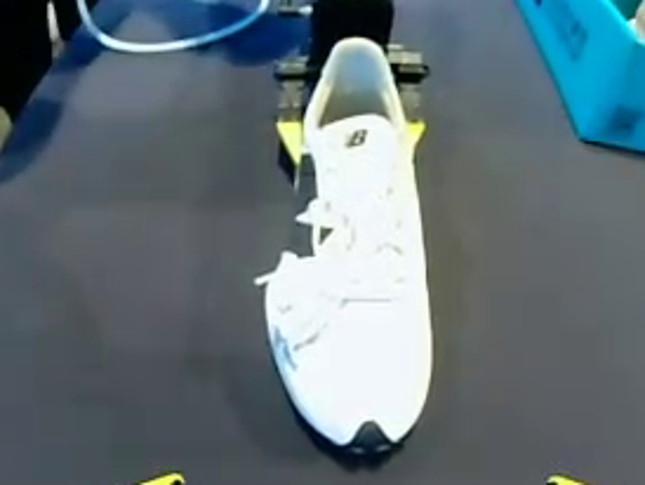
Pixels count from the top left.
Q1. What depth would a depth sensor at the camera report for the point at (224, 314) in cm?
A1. 35.8

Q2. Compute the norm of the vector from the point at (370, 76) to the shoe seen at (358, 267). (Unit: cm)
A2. 15.5

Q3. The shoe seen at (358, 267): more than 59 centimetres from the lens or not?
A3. No

